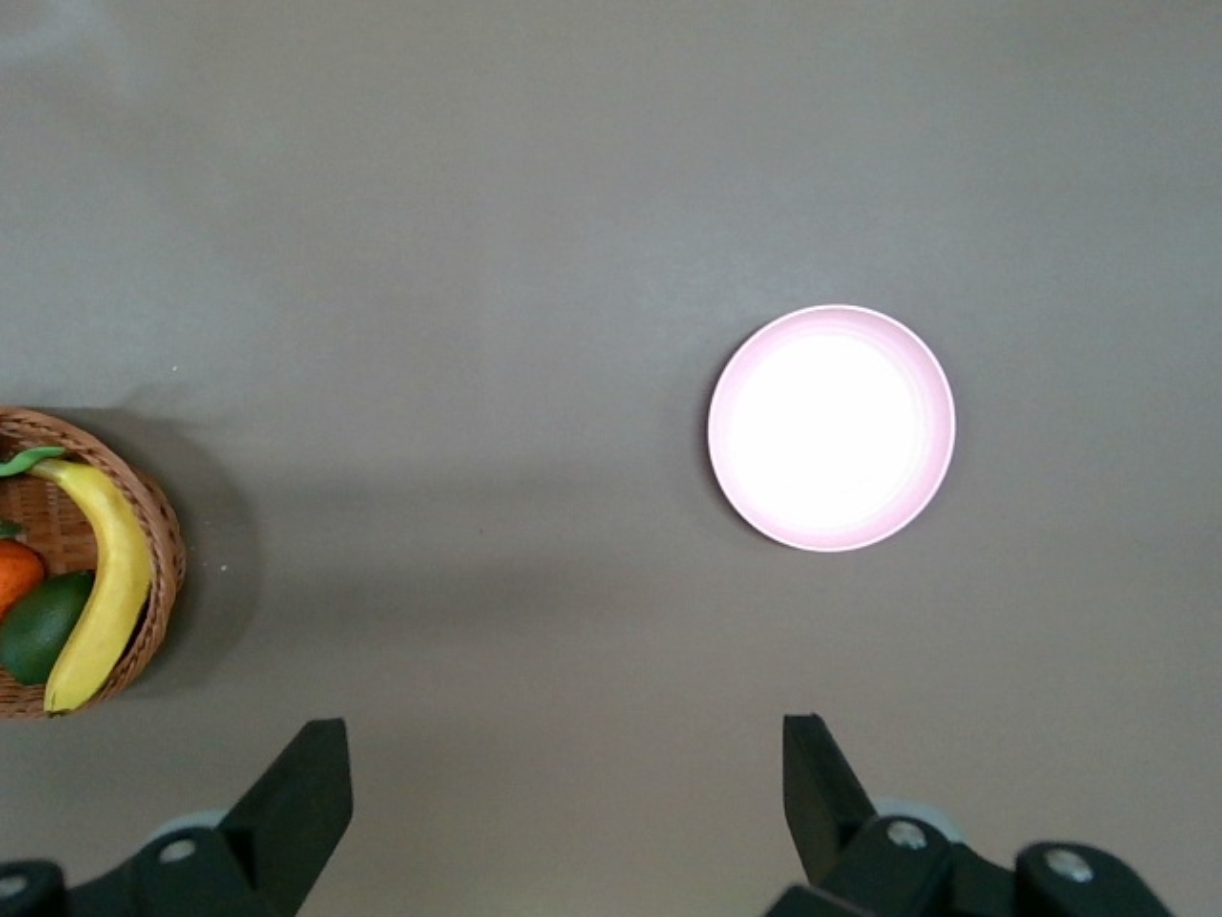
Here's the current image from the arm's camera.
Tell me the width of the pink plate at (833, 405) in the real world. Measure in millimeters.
194 mm.
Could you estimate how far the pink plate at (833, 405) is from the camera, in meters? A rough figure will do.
0.59 m.
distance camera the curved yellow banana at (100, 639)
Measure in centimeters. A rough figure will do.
55 cm.
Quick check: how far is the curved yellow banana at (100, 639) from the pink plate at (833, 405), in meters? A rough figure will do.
0.59 m.
